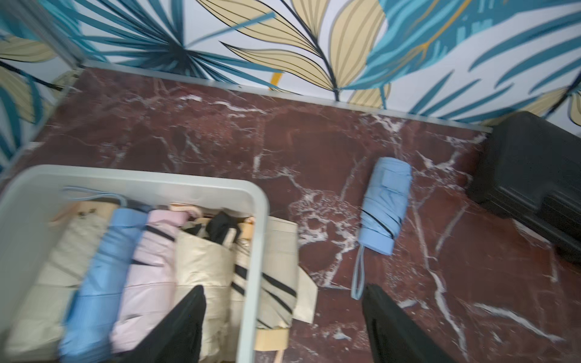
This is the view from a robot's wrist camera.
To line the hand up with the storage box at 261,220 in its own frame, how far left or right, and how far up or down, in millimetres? Move the gripper 28 mm to the left and 47 mm down.
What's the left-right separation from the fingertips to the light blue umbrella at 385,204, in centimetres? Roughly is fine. Approximately 16 cm to the right.
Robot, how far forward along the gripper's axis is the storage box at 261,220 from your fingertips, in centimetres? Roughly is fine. Approx. 11 cm.
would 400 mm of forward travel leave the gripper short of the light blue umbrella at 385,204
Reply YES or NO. NO.
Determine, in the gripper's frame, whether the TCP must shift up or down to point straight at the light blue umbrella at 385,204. The gripper should go down.
